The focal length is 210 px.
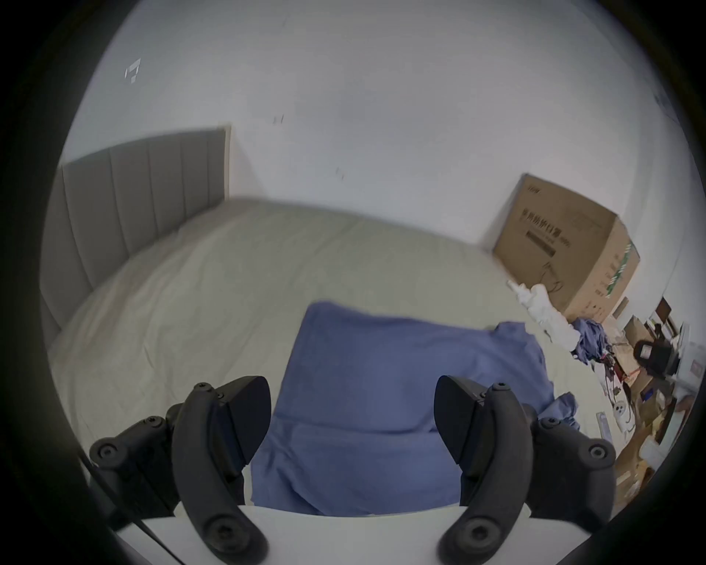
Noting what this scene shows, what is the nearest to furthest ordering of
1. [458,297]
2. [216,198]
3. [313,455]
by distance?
1. [313,455]
2. [458,297]
3. [216,198]

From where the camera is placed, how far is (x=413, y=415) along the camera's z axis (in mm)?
266

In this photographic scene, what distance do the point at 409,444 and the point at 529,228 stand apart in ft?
3.43

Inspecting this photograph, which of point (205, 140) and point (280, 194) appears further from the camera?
point (280, 194)

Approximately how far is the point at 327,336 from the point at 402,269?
0.34 metres

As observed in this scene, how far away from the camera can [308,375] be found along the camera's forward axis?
295mm

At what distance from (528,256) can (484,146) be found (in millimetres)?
561

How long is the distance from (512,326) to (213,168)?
124.3cm

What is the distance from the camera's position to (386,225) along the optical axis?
91.0cm

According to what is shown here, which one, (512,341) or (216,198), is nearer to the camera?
(512,341)

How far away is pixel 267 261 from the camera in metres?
0.51

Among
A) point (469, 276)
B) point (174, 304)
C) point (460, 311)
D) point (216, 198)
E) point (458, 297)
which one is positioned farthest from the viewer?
point (216, 198)

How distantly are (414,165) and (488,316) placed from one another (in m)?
0.72

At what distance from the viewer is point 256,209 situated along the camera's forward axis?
0.80 metres

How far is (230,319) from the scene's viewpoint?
341 millimetres

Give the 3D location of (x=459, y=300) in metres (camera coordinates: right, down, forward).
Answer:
(0.298, 0.048, 0.540)

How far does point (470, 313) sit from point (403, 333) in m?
0.24

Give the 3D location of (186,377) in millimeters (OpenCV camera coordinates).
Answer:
(-256, 144, 230)

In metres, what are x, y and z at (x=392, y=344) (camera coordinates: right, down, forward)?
(0.073, 0.114, 0.374)

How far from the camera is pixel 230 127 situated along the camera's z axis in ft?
2.36

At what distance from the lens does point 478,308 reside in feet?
1.75

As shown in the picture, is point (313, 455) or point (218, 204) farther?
point (218, 204)

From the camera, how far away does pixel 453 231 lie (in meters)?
1.00
